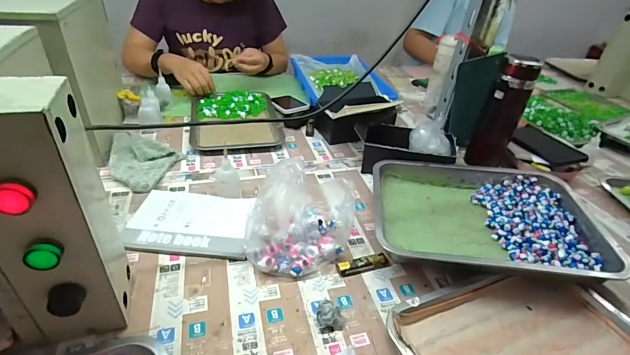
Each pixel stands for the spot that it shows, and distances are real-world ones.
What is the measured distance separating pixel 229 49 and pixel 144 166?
1.842 ft

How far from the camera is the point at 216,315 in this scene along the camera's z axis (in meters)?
0.431

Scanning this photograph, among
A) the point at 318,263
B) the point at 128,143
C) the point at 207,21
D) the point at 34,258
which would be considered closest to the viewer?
the point at 34,258

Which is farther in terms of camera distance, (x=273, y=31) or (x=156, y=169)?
(x=273, y=31)

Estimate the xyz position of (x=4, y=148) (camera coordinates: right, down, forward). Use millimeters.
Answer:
(-237, -22, 263)

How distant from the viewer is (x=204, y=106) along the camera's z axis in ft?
2.898

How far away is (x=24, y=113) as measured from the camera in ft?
0.840

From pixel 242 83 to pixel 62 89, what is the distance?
2.593 ft

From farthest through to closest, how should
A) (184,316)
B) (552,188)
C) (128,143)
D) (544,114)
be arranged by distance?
(544,114), (128,143), (552,188), (184,316)

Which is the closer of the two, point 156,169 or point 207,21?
point 156,169

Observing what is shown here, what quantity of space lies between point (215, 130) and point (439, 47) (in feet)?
1.949

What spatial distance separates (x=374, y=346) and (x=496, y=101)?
1.627ft

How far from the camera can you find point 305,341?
41.4 centimetres

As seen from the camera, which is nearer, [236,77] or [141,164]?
[141,164]

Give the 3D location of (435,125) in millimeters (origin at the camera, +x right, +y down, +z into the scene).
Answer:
(229, -99, 655)

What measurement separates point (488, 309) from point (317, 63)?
0.917 m

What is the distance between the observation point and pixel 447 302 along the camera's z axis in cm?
46.5

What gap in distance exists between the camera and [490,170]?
2.240 ft

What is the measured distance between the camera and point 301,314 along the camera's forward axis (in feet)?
1.451

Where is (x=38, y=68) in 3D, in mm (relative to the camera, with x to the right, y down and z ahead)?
(-357, -140, 443)

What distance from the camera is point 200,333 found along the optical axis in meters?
0.411

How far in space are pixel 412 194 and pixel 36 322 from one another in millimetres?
570

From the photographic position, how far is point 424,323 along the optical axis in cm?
44.8
